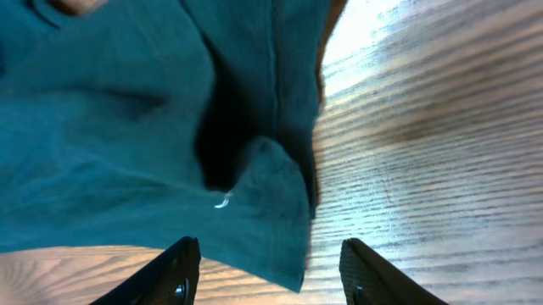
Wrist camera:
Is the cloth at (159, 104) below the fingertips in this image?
No.
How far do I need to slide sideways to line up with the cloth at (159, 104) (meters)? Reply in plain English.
I'd say 0.061 meters left.
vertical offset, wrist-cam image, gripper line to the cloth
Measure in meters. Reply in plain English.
Offset is 0.032 meters up.
